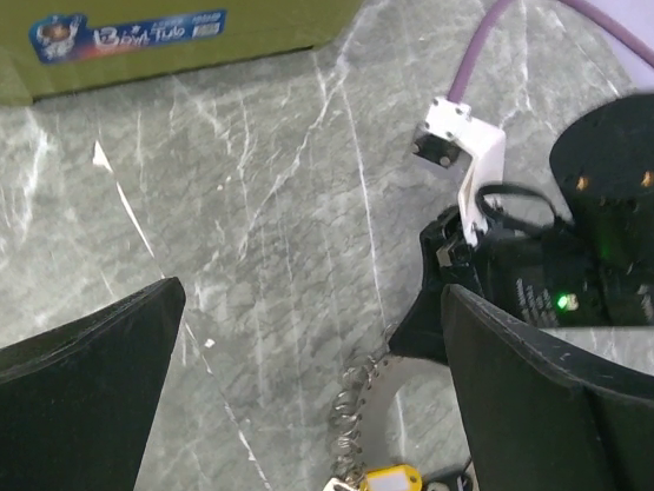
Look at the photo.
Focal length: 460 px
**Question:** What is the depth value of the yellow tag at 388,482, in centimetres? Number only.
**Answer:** 33.2

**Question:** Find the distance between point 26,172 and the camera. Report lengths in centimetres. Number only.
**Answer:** 32.7

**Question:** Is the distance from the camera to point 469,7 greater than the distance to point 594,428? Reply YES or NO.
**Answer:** YES

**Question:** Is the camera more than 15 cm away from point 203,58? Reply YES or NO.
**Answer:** YES

